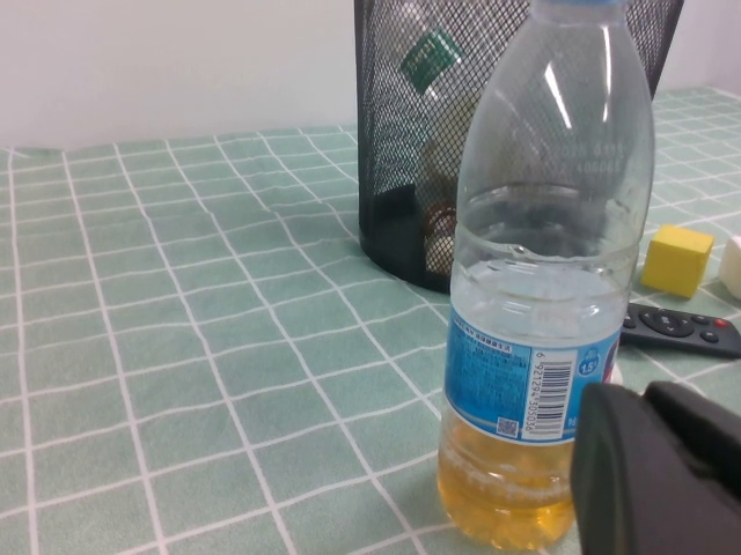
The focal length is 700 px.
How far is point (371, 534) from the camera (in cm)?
28.8
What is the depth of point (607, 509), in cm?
9.7
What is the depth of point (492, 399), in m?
0.241
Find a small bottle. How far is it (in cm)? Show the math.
Position in the image: (557, 168)
Opposite edges: (455, 256), (629, 285)
Apparent span = √((629 − 455)² + (285 − 256)²) = 176 px
Real span ≈ 5.6 cm
Depth = focal length × real span ÷ apparent span = 700 × 5.6 ÷ 176 = 22.3 cm
